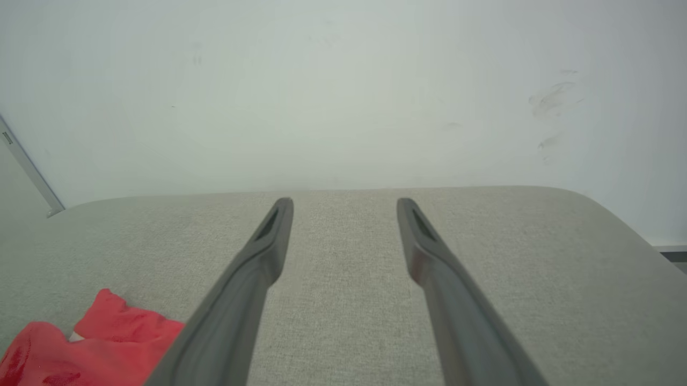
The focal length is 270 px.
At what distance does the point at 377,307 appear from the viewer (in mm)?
261

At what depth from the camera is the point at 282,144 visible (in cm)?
63.2

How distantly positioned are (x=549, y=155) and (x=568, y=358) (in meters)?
0.486

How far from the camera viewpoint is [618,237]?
32.1cm

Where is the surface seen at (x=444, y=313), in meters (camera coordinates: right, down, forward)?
(0.026, 0.032, 0.066)

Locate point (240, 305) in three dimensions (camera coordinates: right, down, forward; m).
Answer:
(-0.025, 0.029, 0.064)

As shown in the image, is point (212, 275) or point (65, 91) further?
point (65, 91)

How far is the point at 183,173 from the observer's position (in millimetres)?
714

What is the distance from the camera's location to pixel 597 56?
45.7cm

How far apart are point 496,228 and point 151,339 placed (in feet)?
1.365

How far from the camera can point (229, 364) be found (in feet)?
0.175

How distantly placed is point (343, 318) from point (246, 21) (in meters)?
0.565

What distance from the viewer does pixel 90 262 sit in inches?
14.48

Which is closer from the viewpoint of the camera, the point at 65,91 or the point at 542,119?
the point at 542,119

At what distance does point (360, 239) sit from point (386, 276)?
72 millimetres

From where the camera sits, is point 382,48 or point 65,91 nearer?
point 382,48

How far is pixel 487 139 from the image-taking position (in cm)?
56.1
